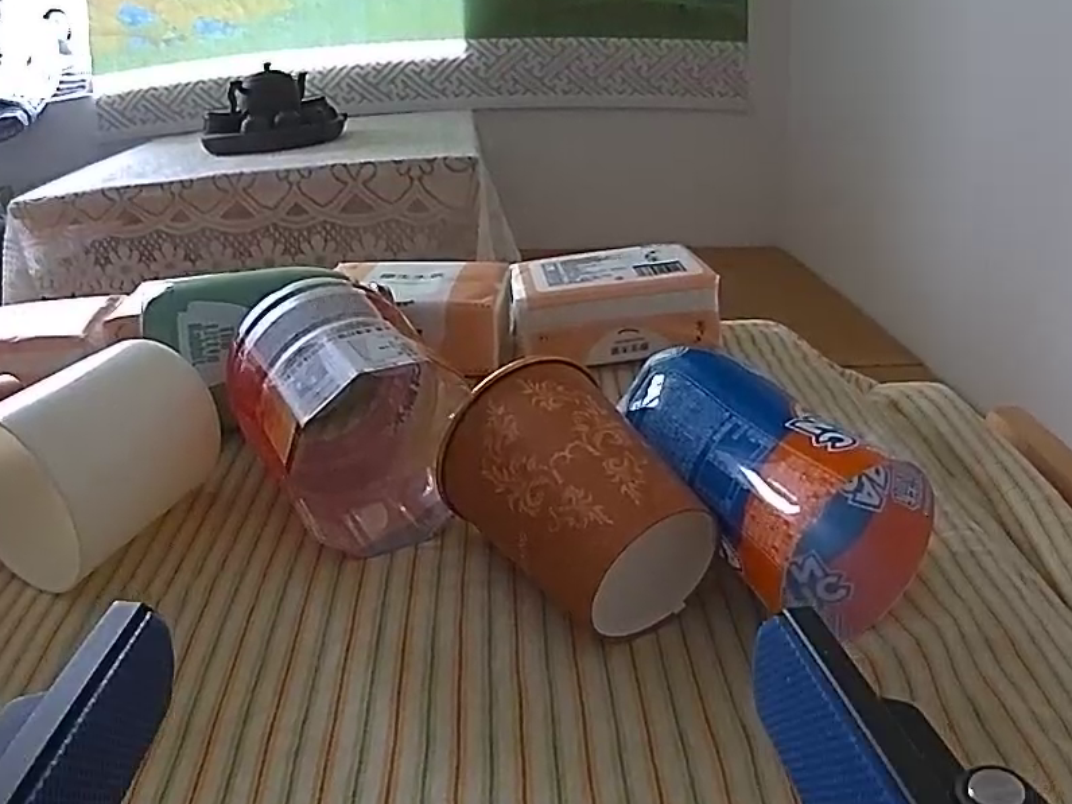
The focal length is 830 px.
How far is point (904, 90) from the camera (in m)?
1.198
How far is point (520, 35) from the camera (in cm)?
166.6
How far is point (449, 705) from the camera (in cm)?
24.2
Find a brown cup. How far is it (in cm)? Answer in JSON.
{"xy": [540, 463], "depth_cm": 26.8}
